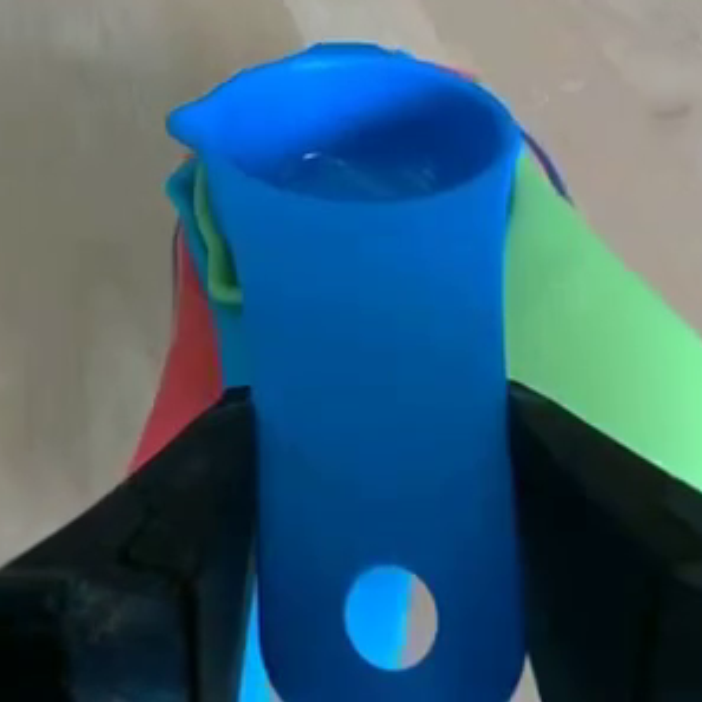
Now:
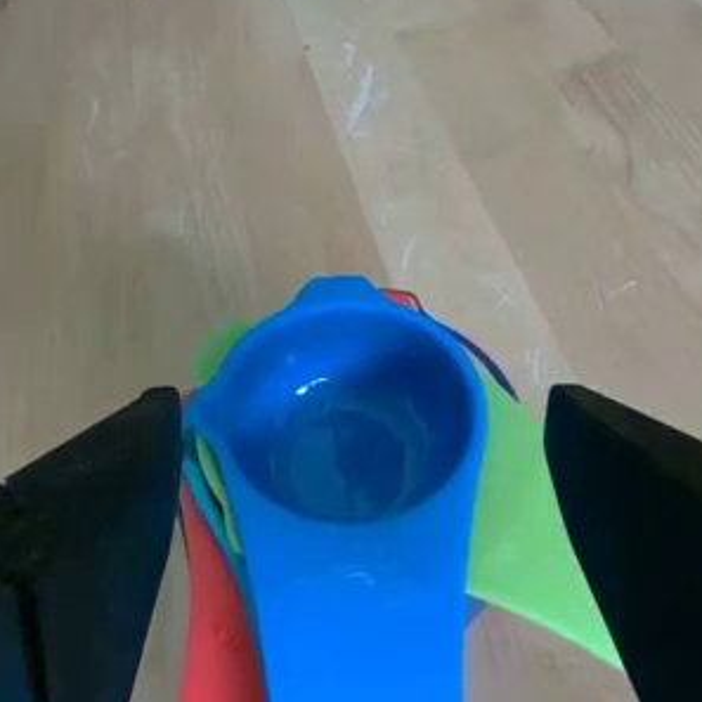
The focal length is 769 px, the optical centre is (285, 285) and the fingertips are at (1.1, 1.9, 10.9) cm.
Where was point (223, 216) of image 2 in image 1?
[141, 31]
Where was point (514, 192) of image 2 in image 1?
out of view
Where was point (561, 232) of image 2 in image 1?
[503, 32]
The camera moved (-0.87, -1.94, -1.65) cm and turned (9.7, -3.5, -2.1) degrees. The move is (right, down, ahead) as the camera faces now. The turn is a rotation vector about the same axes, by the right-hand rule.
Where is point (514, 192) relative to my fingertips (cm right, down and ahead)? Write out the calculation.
Same point in image 1: out of view, so can't triangulate
Depth ≈ 30.8 cm
Right of the camera = (x - centre x) * depth / focal length = (514 - 285) * 30.8 / 769 = 9.2 cm
Down from the camera = (y - centre y) * depth / focal length = (192 - 285) * 30.8 / 769 = -3.7 cm
From the fingertips = (right, down, depth) - fingertips = (9.2, -3.7, 30.8) - (1.1, 1.9, 10.9) = (8.1, -5.6, 19.9) cm
Between the fingers? no
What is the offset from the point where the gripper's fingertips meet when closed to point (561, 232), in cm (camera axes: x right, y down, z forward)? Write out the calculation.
Same point in image 1: (503, 32)
Lens distortion: small
Corrected for the turn = (503, 32) rotated by (-9.7, 3.5, 2.1) degrees = (552, 175)
Shift in y = 175 - 232 = -57 px
Pixels from centre = 175 - 285 = -110 px
Depth = (focal length * move down - pixels from centre * move ahead) / shift = (769 * (-1.94) - (-110) * (-1.65)) / (-57) = (-1491.86 - 181.5) / (-57) = -1673.36 / (-57) = 29.4 cm
Right of the camera = (x - centre x) * depth / focal length = (561 - 285) * 29.4 / 769 = 10.6 cm
Down from the camera = (y - centre y) * depth / focal length = (232 - 285) * 29.4 / 769 = -2.0 cm
From the fingertips = (right, down, depth) - fingertips = (10.6, -2.0, 29.4) - (1.1, 1.9, 10.9) = (9.5, -3.9, 18.5) cm
Between the fingers? no
